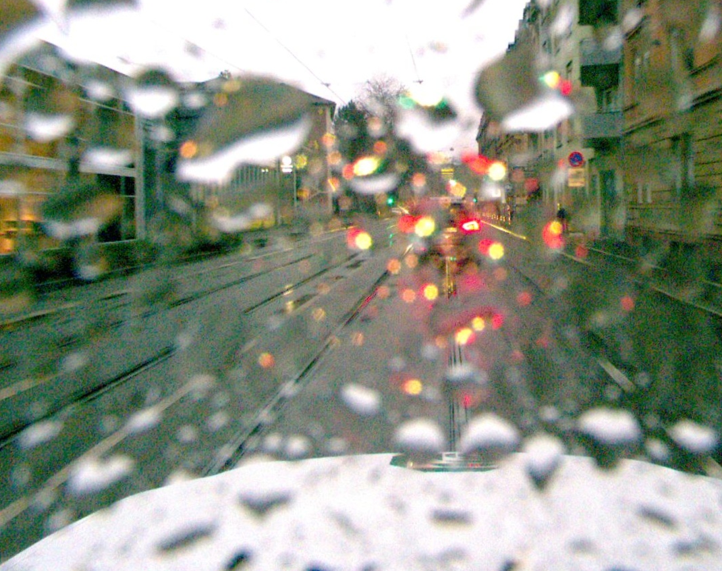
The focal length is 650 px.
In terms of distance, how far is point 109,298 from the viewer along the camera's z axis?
12.7m

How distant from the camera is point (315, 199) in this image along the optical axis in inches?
3113

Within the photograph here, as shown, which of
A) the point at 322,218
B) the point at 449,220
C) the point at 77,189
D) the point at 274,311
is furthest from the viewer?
the point at 322,218

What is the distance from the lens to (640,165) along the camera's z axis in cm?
2169

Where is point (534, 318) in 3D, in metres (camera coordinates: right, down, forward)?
(2.40, 0.42, 8.83)

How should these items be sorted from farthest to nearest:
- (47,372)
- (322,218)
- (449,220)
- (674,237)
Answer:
(322,218) → (674,237) → (449,220) → (47,372)

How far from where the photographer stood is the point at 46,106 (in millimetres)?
28603

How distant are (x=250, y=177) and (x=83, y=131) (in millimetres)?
17211

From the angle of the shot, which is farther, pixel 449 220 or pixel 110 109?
pixel 110 109

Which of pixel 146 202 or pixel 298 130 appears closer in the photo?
pixel 146 202

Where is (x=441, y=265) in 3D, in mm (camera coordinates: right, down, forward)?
(2127, -549, 16703)

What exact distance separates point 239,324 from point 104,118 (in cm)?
2323

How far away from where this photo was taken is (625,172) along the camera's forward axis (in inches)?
909

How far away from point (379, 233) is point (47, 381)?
11.0 m

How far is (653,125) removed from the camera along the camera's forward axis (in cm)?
1959

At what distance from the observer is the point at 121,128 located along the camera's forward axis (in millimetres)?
28414

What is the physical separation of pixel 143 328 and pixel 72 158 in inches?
656

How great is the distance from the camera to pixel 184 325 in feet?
30.0

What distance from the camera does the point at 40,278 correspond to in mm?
14629

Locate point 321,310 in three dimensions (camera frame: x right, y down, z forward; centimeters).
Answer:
(-54, 32, 1012)

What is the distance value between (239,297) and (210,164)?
2767cm

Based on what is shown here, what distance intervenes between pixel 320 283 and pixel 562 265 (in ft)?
41.6

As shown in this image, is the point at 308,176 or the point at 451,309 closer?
the point at 451,309
